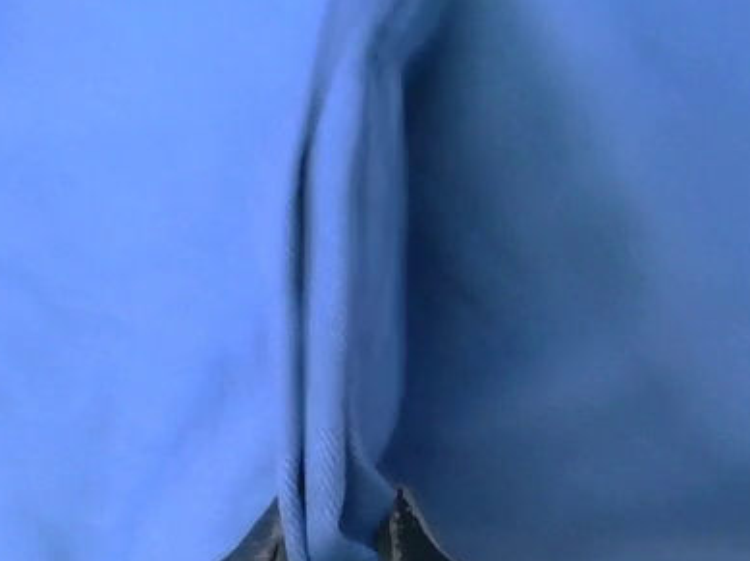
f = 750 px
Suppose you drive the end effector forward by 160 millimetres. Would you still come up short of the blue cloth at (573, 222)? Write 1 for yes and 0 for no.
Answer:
0
